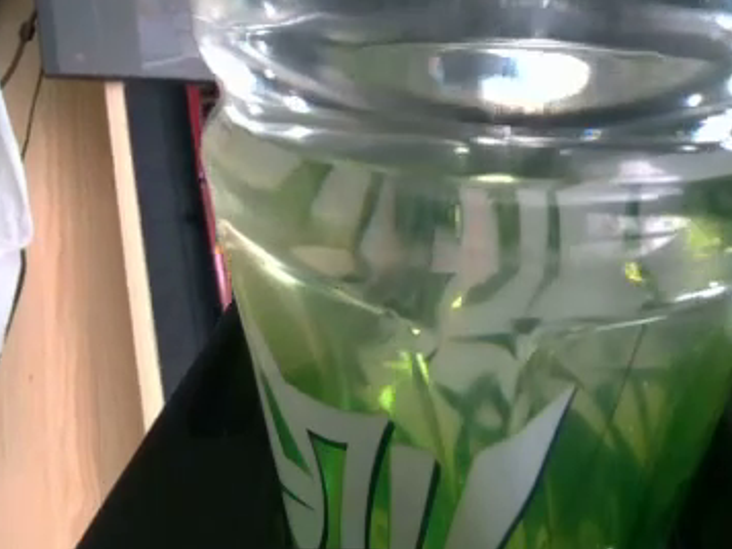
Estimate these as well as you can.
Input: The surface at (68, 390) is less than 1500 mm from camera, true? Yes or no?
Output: Yes
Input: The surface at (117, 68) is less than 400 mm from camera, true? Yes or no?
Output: No
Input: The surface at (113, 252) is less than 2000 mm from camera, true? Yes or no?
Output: Yes
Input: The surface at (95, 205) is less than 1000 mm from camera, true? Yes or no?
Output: Yes
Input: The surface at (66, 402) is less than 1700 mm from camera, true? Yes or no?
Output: Yes
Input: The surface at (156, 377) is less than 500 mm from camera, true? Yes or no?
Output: No
